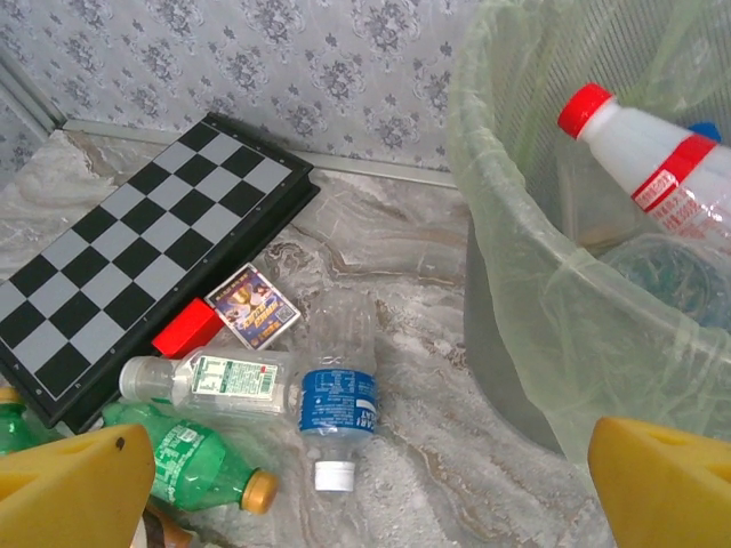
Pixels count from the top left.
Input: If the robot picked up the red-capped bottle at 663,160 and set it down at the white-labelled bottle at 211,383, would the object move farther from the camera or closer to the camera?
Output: Farther.
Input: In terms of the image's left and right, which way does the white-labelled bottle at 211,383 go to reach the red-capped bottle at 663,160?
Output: Right.
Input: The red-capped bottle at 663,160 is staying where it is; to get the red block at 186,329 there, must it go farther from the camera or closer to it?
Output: Closer.
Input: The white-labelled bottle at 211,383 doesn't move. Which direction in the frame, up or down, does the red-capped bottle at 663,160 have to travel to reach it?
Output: Down.
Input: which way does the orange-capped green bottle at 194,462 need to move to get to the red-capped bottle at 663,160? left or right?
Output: Right.
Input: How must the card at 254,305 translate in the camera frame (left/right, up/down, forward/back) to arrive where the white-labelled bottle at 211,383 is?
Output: 0.015 m to the left, then 0.059 m down, then 0.080 m back.
